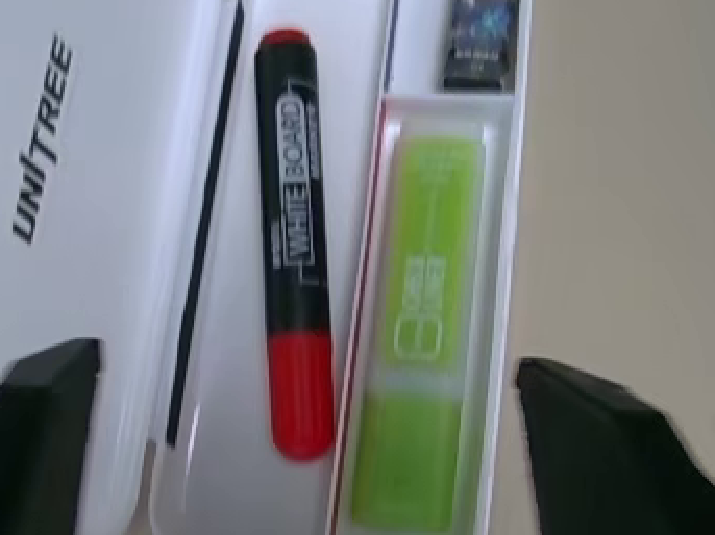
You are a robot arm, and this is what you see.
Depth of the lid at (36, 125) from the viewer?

20.4 cm

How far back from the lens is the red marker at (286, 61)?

23.7 cm

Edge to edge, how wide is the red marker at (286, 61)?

1.6 cm

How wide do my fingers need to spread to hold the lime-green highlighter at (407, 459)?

2.4 cm

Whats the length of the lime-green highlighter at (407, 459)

10.7 cm

